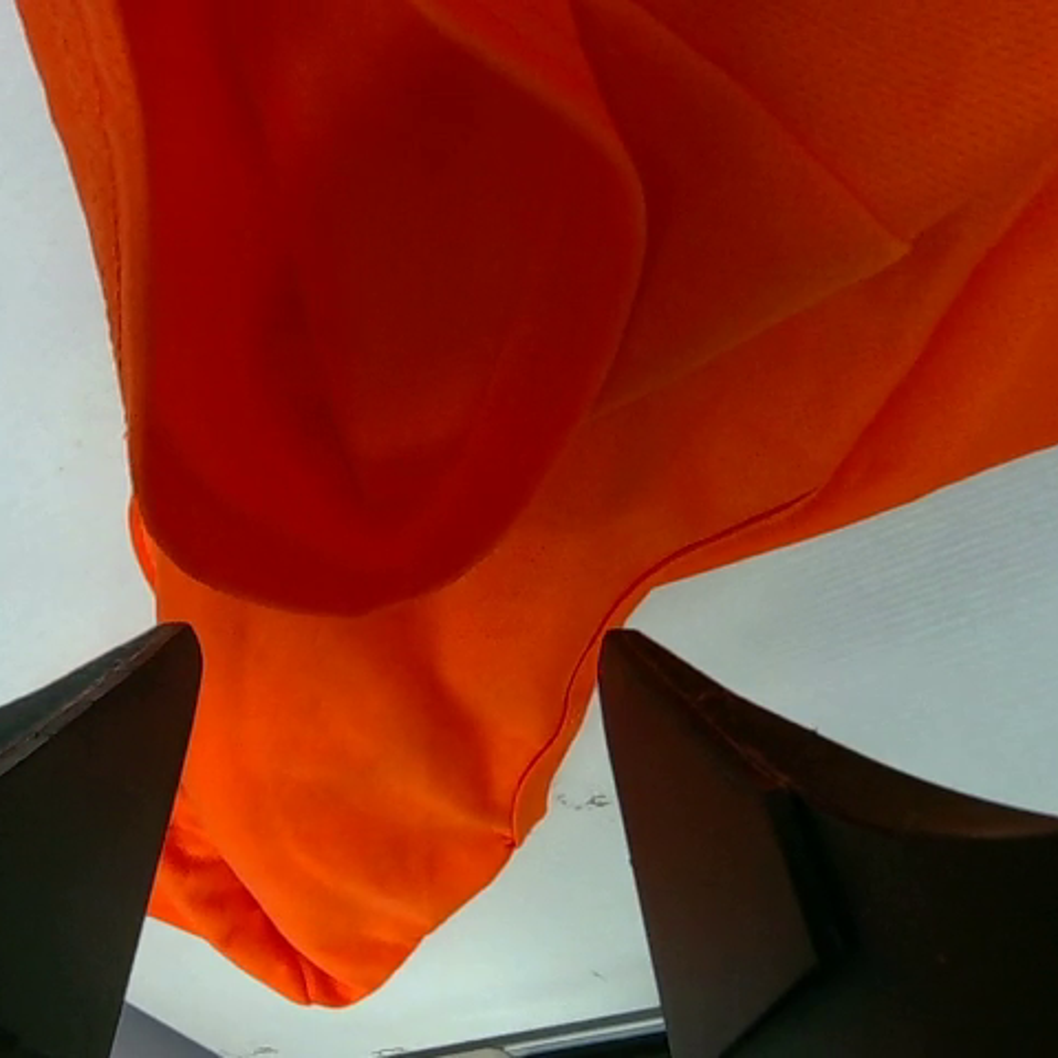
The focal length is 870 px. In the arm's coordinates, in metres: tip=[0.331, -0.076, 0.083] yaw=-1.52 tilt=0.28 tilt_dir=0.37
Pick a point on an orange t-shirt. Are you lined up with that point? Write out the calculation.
Orange t-shirt: pixel (461, 375)
Going straight down, the gripper lands at: (403, 609)
Gap right in the image ≈ 0.008 m
Gap up in the image ≈ 0.039 m
Image right, in the arm's axes = (cos(yaw), sin(yaw)) = (cos(-1.52), sin(-1.52)) = (0.051, -0.999)
Image up, in the arm's axes = (-sin(yaw), cos(yaw)) = (0.999, 0.051)
Move = gap right × image right + gap up × image up = 0.008 × (0.051, -0.999) + 0.039 × (0.999, 0.051) = (0.039, -0.006) m
Target = tip + move = (0.331, -0.076) + (0.039, -0.006) = (0.370, -0.082) m
Length of the move = √(0.039² + (-0.006)²) = 0.039 m
Lined up (within 0.02 m)? 0.039 ≥ 0.02, so no
